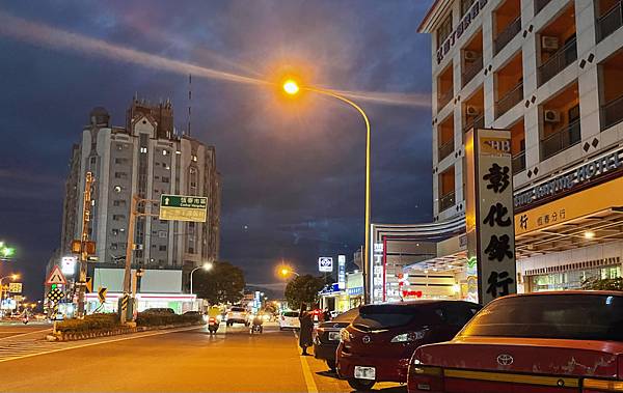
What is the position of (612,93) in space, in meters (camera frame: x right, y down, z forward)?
(9.33, -3.19, 20.69)

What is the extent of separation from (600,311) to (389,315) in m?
4.98

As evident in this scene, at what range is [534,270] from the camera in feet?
81.4

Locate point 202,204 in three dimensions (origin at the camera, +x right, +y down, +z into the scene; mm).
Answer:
(-5670, 434, 34844)

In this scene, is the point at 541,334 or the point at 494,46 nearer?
the point at 541,334

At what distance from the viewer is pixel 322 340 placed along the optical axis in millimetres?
15000

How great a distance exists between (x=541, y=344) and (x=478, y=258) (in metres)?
8.11

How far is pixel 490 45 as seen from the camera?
27797mm

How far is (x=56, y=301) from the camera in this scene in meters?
27.3

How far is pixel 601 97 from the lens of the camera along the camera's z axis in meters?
19.9

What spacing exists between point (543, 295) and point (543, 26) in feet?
62.2

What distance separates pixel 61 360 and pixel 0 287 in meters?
48.9

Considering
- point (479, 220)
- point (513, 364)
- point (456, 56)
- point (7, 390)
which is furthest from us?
point (456, 56)

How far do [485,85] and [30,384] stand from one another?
22.0 meters

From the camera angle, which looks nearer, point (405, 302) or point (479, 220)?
point (405, 302)

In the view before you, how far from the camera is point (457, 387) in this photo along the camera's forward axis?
5660mm

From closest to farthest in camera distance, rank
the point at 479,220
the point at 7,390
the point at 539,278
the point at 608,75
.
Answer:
1. the point at 7,390
2. the point at 479,220
3. the point at 608,75
4. the point at 539,278

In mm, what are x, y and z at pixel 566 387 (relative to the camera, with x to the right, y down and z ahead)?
(1938, 1453, 5070)

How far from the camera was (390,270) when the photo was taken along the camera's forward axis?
3566 cm

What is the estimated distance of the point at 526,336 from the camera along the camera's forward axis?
6.14 m

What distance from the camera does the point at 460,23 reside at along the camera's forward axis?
31.9 m

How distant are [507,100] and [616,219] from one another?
11965 millimetres

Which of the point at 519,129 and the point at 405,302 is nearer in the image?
the point at 405,302
